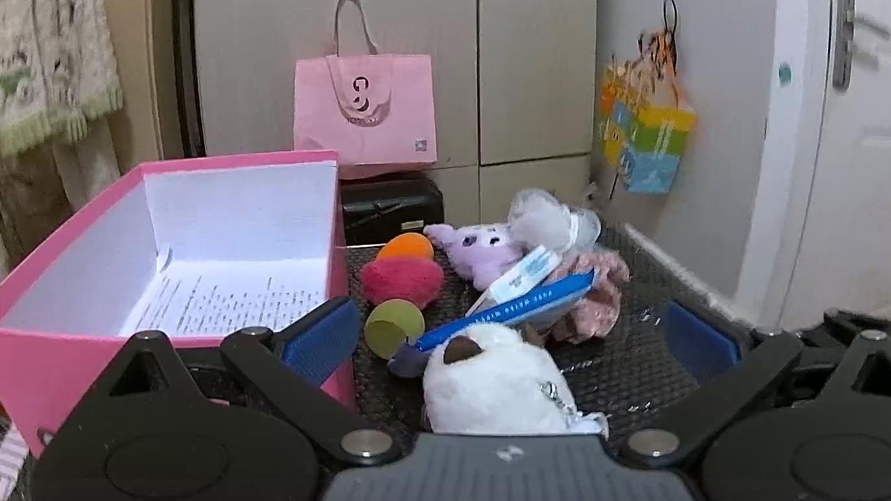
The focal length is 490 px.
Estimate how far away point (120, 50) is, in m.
0.931
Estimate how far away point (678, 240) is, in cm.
105.2
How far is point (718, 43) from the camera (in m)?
0.862
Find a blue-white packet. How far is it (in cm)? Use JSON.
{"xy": [521, 300], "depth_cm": 28.0}
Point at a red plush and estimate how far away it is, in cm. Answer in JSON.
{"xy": [401, 281], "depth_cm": 36.6}
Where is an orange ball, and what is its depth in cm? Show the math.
Pixel: (406, 248)
Edge pixels: (384, 246), (432, 246)
Size in pixels = 432 - 384 = 48 px
Actual size ~ 4.3 cm
Depth = focal length * actual size / size in pixels = 490 * 4.3 / 48 = 43.9 cm
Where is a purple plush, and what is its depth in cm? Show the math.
Pixel: (485, 248)
Edge pixels: (450, 262), (499, 223)
Size in pixels = sqrt((499 - 450)**2 + (262 - 223)**2) = 63 px
Actual size ~ 5.7 cm
Depth = focal length * actual size / size in pixels = 490 * 5.7 / 63 = 44.3 cm
